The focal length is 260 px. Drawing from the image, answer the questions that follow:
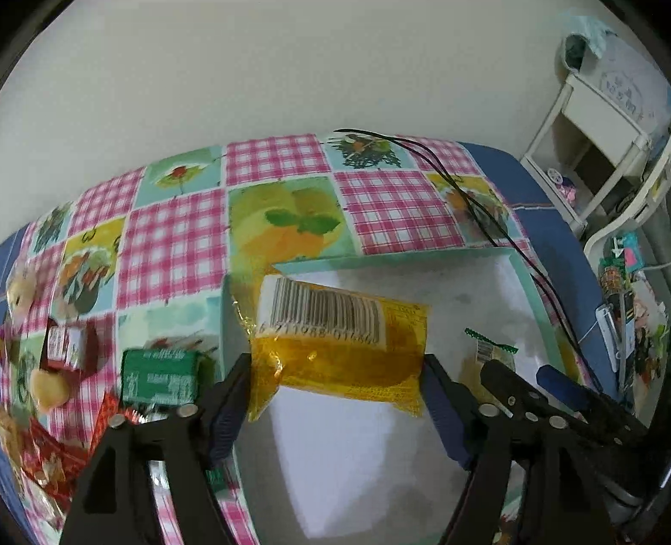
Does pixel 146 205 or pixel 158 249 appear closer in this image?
pixel 158 249

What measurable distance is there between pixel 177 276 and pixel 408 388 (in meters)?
0.206

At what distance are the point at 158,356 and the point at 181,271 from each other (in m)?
0.085

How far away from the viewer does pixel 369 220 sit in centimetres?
26.0

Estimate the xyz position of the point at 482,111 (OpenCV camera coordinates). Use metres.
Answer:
(0.272, -0.307, 0.364)

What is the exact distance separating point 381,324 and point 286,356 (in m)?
0.040

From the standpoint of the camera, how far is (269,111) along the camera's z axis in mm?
298

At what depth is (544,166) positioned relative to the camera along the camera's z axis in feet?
1.657

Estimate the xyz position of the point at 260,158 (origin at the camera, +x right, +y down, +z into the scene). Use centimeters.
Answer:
(-9.0, -14.0, 29.0)

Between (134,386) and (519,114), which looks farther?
(519,114)

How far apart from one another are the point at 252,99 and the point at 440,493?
0.464 m

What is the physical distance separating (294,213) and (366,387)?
0.192 m

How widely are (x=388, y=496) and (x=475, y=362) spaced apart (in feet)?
0.411

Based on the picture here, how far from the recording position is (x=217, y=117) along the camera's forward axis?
0.913 ft

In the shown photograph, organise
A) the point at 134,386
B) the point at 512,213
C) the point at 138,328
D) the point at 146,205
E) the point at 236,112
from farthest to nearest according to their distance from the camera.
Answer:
1. the point at 512,213
2. the point at 236,112
3. the point at 146,205
4. the point at 138,328
5. the point at 134,386

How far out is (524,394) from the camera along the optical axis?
9.4 cm

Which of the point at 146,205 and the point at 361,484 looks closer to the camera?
the point at 361,484

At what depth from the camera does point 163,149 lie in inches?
10.93

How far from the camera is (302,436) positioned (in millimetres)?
157

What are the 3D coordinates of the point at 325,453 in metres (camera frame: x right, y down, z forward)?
(-0.007, 0.126, 0.152)

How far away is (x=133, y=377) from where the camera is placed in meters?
0.138

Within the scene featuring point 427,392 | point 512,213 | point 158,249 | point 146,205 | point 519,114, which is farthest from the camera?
point 519,114

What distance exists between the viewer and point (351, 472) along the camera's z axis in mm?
146
